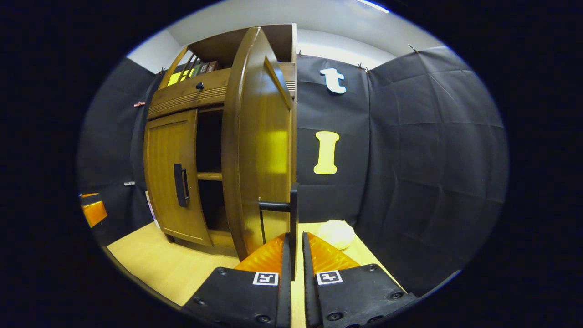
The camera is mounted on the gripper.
the spot at (282, 237) vs the spot at (323, 160) farther:
The spot at (323, 160)
the spot at (396, 97) depth:
27 inches
the spot at (365, 226) observed depth:
40 inches
true distance the spot at (179, 200) to the spot at (282, 237):
15 inches
greater camera distance (the spot at (179, 200), the spot at (346, 89)):
The spot at (346, 89)
the spot at (365, 249) distance from viewpoint:
19 inches
straight-line distance the spot at (396, 97) to the spot at (323, 160):
29 inches
